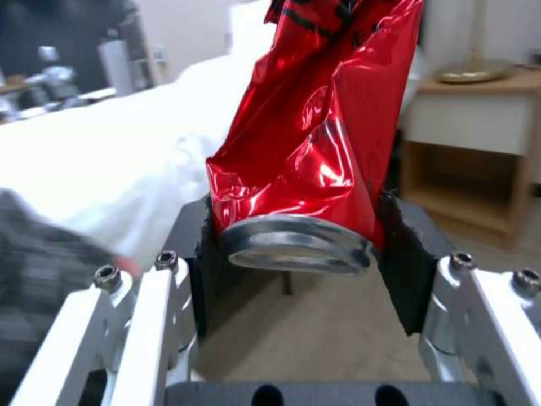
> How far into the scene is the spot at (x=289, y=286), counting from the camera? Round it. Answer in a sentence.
The scene depth at the spot at (x=289, y=286) is 106 cm.
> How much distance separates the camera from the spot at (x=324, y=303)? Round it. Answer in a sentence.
From the lens, the spot at (x=324, y=303) is about 97 cm away.
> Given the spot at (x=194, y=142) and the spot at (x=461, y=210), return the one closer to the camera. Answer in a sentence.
The nearer to the camera, of the spot at (x=194, y=142) and the spot at (x=461, y=210), is the spot at (x=194, y=142).
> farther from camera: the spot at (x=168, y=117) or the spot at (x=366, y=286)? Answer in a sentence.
Of the spot at (x=168, y=117) and the spot at (x=366, y=286), the camera is farther from the spot at (x=366, y=286).
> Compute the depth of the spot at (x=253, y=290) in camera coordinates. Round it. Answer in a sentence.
The distance from the camera to the spot at (x=253, y=290) is 109 cm.
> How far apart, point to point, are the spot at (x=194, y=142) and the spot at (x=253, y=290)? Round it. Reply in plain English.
Straight-line distance, the spot at (x=194, y=142) to the spot at (x=253, y=290): 61 cm.
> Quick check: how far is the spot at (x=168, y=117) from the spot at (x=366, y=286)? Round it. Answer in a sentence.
A string stretched from the spot at (x=168, y=117) to the spot at (x=366, y=286) would measure 78 cm.
